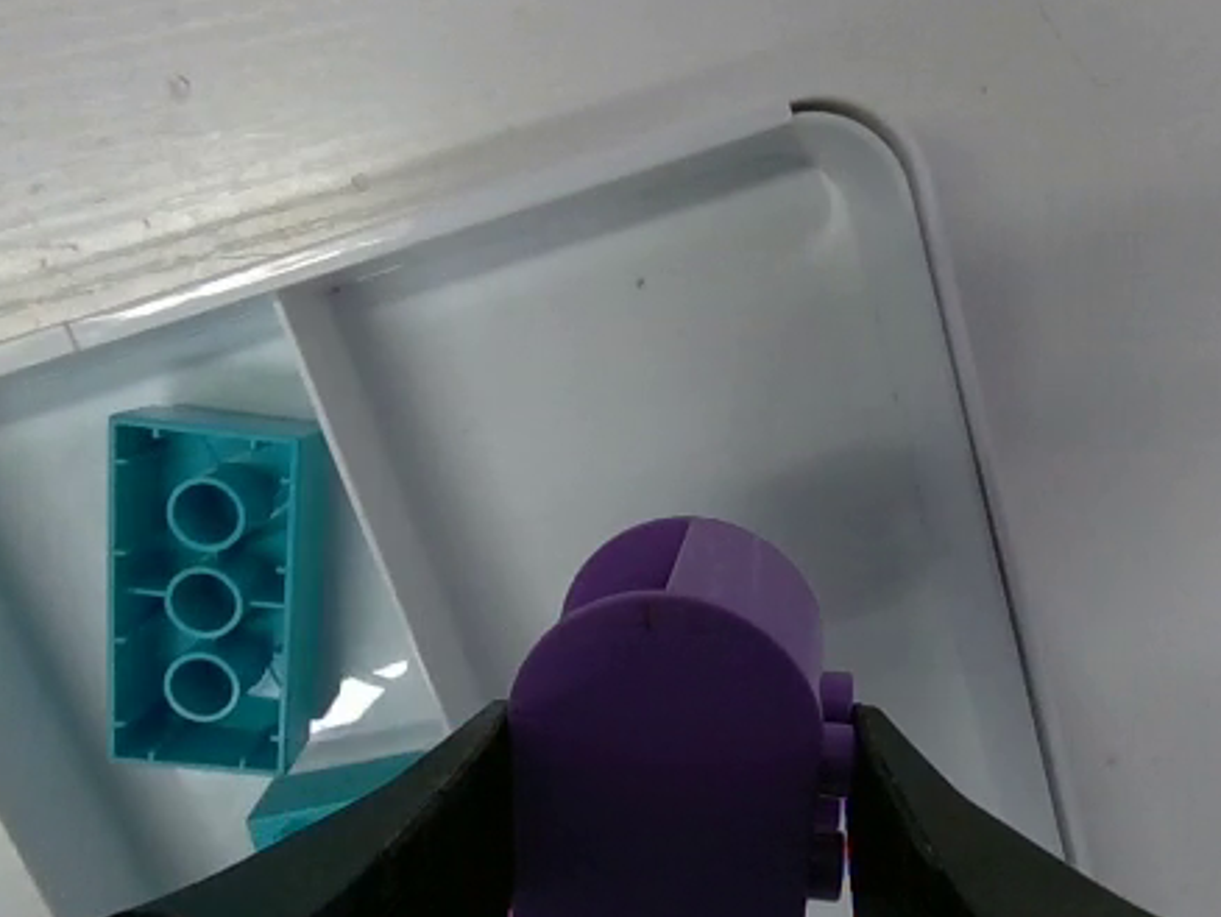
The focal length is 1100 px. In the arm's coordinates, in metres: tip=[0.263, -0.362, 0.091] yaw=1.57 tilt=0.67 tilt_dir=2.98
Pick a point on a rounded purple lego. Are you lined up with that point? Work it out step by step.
Rounded purple lego: at (662, 809)
Going straight down, the gripper lands at: (682, 721)
Gap right in the image: about -0.005 m
Gap up in the image: about -0.002 m
Image right, in the arm's axes = (cos(yaw), sin(yaw)) = (cos(1.57), sin(1.57)) = (0.001, 1.000)
Image up, in the arm's axes = (-sin(yaw), cos(yaw)) = (-1.000, 0.001)
Move = gap right * image right + gap up * image up = -0.005 * (0.001, 1.000) + (-0.002) * (-1.000, 0.001) = (0.002, -0.005) m
Target = tip + move = (0.263, -0.362) + (0.002, -0.005) = (0.265, -0.367) m
Length of the move = sqrt(0.002^2 + (-0.005)^2) = 0.005 m
Lined up (within 0.02 m)? 0.005 < 0.02, so yes
